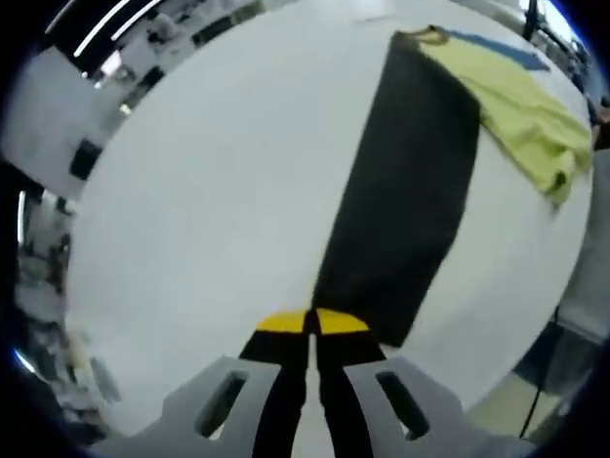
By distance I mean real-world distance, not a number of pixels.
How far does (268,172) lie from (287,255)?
0.298 ft

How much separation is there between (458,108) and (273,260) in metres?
0.271

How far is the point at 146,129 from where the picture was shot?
1.271 feet

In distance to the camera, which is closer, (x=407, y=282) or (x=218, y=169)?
(x=407, y=282)

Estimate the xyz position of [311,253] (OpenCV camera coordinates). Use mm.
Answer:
(6, 21, 175)

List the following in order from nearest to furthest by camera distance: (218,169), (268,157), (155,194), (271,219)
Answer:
(271,219)
(268,157)
(218,169)
(155,194)

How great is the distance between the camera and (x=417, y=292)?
0.144 metres

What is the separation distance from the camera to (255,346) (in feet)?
0.238

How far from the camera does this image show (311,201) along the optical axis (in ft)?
0.615

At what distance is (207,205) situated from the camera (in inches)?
8.89

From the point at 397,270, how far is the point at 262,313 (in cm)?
12.1

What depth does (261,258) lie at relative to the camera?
0.614ft

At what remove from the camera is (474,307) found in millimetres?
120

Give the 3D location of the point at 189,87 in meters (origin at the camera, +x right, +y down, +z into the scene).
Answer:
(-0.295, -0.353, 0.373)

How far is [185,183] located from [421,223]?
11.33 inches

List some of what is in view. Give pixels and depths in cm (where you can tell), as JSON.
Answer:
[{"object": "dark sleeve", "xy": [406, 187], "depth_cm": 16.5}, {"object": "collar", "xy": [424, 35]}, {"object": "garment", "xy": [522, 110]}]

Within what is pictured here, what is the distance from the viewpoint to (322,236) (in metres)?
0.176

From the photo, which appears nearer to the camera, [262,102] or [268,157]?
[268,157]
